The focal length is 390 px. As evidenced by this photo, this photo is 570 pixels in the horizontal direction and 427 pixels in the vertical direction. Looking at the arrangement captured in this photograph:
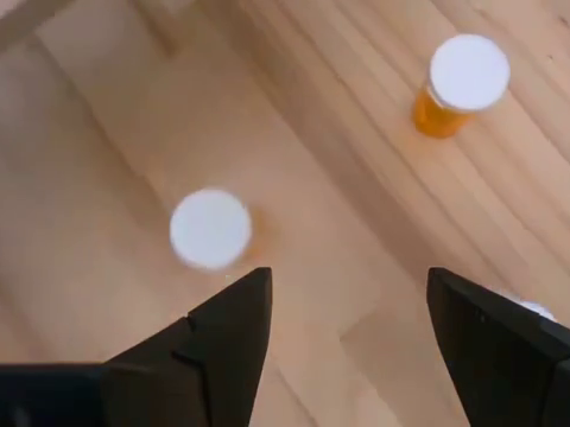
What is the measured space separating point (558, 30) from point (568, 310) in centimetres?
20.9

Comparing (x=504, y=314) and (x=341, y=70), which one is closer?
(x=504, y=314)

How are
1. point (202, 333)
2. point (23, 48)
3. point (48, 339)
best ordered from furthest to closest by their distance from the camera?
1. point (23, 48)
2. point (48, 339)
3. point (202, 333)

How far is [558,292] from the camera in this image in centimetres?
25.5

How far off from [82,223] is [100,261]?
0.032 m

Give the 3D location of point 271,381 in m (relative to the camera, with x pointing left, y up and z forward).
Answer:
(0.009, -0.118, 0.270)

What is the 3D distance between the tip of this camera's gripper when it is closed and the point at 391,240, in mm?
173

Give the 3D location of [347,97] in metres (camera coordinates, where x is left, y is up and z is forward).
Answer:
(-0.047, 0.086, 0.285)

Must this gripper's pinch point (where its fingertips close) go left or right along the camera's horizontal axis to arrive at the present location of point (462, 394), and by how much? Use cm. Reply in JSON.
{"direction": "right", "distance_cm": 2.0}

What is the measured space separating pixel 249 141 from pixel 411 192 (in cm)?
12.4

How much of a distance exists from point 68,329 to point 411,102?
11.83 inches

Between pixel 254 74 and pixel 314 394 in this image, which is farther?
pixel 254 74

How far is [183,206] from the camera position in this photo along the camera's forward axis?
8.73 inches

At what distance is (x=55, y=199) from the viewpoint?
0.986 feet

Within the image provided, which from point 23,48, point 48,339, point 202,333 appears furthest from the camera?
point 23,48

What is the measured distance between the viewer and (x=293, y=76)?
29.1 centimetres

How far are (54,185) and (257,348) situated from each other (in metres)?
0.275

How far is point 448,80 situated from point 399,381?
200 millimetres

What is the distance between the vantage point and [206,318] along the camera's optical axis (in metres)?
0.074

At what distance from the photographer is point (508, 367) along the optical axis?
66 millimetres

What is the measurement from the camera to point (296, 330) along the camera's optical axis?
27.2 cm

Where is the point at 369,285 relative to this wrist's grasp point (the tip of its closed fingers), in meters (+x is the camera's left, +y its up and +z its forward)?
(-0.041, -0.032, 0.162)

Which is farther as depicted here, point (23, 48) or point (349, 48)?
point (23, 48)

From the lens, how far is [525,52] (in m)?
0.274

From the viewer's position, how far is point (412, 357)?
0.261m

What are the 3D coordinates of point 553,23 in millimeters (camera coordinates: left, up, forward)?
(-204, 145, 274)

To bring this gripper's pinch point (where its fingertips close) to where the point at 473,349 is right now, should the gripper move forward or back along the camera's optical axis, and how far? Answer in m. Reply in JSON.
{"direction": "back", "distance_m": 0.030}
